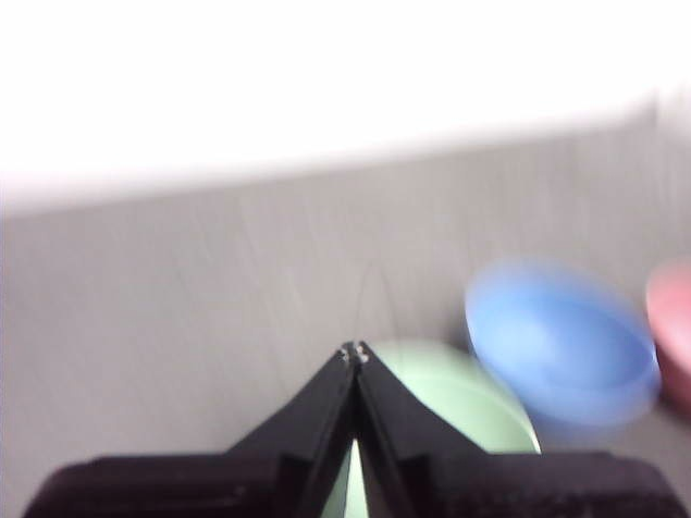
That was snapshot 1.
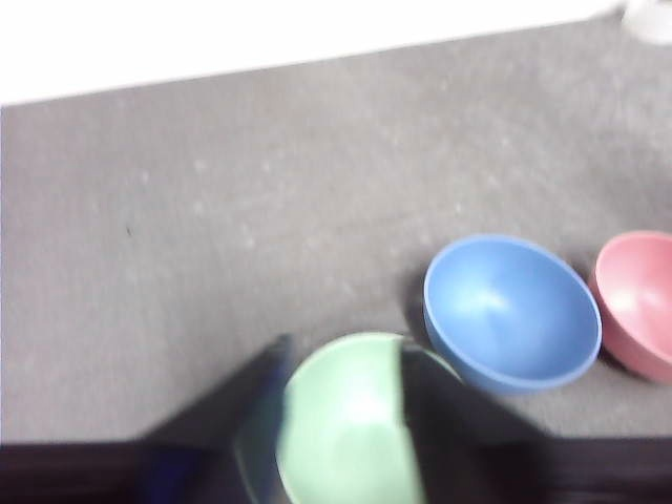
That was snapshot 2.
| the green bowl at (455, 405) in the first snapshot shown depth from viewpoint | 15.4 in |
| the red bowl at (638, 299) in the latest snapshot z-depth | 20.4 in |
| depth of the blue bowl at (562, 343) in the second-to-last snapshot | 18.5 in |
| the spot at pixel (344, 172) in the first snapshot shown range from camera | 30.9 in |
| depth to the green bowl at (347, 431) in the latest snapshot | 15.9 in |
